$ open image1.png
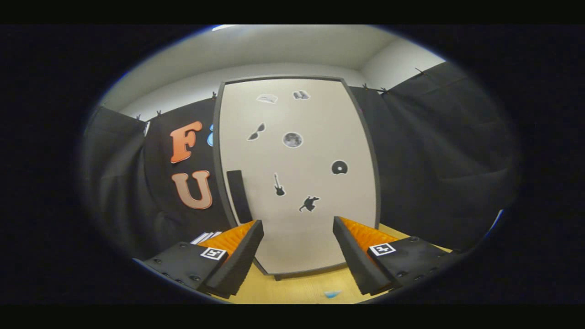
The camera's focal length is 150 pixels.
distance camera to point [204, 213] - 79.0 centimeters
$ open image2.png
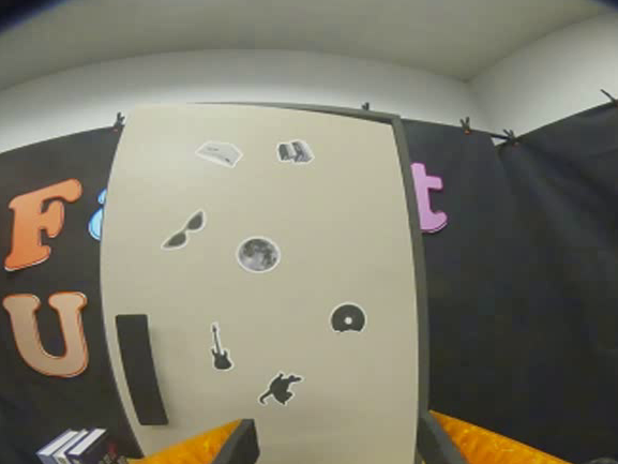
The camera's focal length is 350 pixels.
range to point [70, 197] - 92.6 centimeters
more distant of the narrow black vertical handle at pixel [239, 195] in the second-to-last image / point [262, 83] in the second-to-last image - point [262, 83] in the second-to-last image
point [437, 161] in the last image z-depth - 131.1 centimeters
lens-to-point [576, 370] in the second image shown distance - 85.9 centimeters
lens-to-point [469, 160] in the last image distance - 134.6 centimeters
